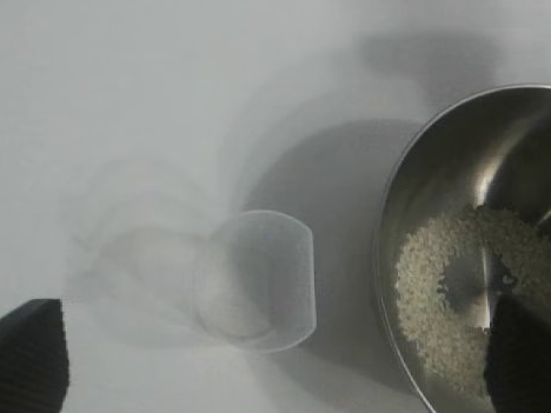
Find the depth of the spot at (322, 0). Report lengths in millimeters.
438
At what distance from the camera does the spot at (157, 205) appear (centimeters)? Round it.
38
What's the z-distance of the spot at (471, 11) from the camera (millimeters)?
458
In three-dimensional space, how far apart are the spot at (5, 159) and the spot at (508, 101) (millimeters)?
295
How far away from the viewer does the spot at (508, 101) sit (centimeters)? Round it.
34
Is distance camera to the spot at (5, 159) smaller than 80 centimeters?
Yep
